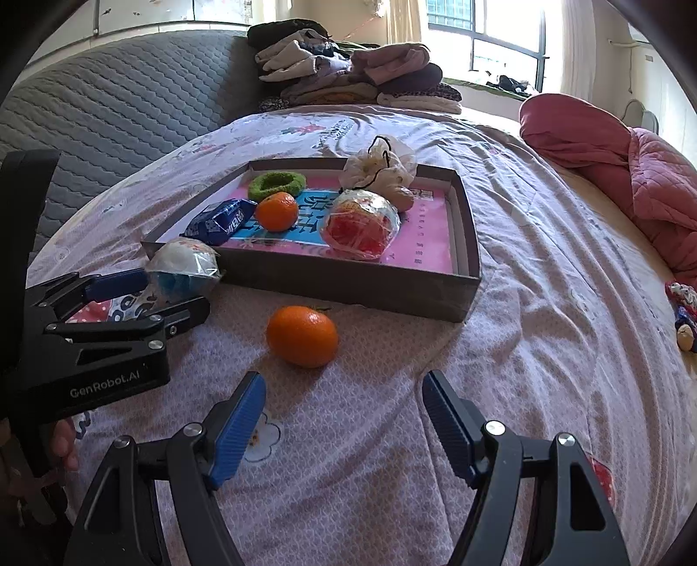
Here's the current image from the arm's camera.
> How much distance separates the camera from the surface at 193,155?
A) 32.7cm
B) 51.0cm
B)
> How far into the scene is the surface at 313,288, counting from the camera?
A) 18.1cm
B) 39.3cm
A)
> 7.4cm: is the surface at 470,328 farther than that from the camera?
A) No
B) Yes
B)
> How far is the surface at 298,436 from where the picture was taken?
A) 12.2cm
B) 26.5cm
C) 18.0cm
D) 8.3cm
A)
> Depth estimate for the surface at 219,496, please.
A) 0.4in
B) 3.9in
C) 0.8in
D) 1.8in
B)
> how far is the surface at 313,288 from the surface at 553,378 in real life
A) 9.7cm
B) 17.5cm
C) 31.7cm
B)
